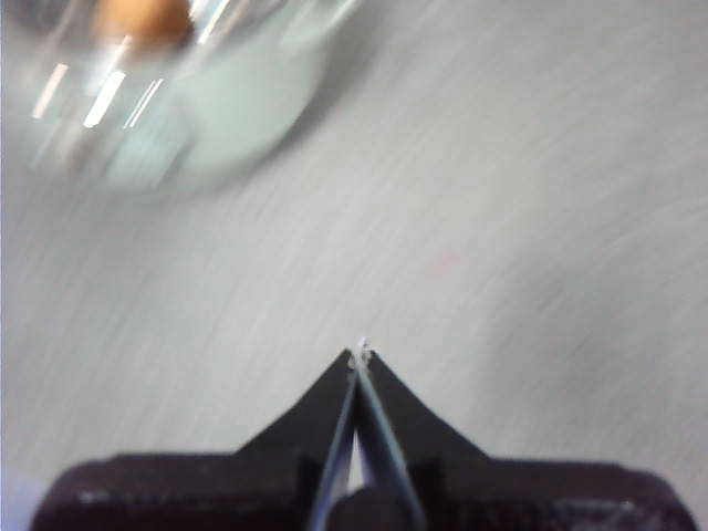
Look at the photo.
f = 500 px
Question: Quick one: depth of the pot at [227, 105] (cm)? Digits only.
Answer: 35.4

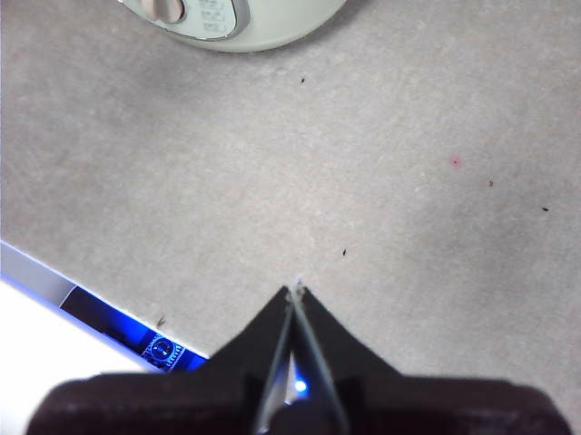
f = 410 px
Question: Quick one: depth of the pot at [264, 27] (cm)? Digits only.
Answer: 33.5

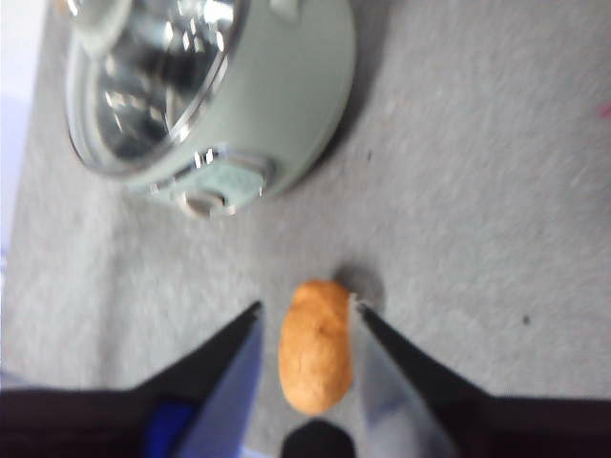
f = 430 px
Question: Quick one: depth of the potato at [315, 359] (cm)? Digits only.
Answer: 29.3

